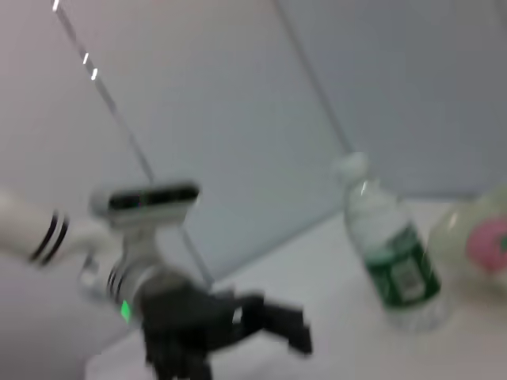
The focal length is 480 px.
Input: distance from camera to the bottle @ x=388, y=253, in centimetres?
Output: 42.5 cm.
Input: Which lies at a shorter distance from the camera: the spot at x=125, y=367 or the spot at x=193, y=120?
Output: The spot at x=125, y=367.
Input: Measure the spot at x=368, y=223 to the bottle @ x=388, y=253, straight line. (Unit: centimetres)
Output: 3.1 cm.
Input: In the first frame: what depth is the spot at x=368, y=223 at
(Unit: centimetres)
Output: 42.8 cm.
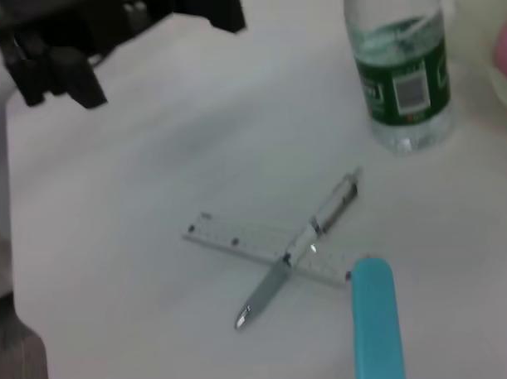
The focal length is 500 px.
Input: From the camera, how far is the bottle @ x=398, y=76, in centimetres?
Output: 32.3 cm.
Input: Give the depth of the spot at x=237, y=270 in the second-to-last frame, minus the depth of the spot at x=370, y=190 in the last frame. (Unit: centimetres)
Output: 50.6 cm.
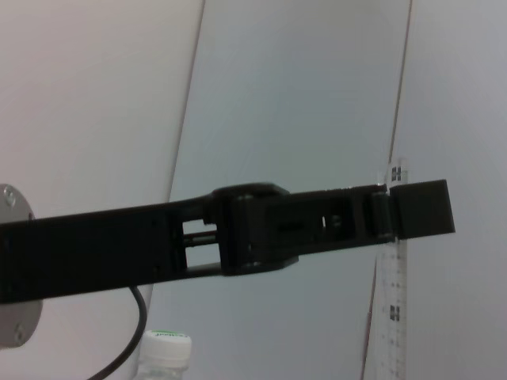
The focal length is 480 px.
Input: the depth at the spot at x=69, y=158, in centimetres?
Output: 71.0 cm.
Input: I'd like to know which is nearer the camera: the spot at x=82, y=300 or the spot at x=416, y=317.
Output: The spot at x=416, y=317.
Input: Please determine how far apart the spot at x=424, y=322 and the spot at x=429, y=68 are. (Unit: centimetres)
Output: 27.0 cm.
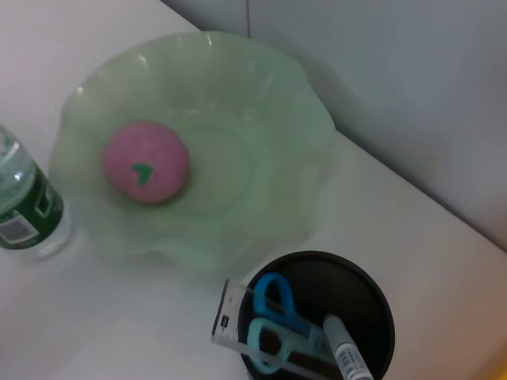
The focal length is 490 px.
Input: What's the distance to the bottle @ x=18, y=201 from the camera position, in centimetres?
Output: 32.5 cm.
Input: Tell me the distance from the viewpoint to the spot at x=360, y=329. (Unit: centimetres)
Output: 27.4 cm.
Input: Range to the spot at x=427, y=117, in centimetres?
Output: 36.0 cm.
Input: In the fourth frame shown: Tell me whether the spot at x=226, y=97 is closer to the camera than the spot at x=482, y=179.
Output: Nope.
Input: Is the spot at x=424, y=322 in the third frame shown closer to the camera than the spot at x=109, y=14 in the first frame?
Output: Yep.
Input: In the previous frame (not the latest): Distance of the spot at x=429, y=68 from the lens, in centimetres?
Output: 53.2 cm.
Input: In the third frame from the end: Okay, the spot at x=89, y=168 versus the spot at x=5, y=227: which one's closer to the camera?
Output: The spot at x=89, y=168.
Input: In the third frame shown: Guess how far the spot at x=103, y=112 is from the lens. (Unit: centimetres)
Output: 74.4 cm.
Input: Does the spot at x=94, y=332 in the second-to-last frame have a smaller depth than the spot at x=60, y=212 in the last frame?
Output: Nope.
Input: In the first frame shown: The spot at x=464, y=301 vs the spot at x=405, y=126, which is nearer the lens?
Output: The spot at x=464, y=301.
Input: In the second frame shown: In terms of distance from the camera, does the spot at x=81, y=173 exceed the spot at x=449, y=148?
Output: Yep.
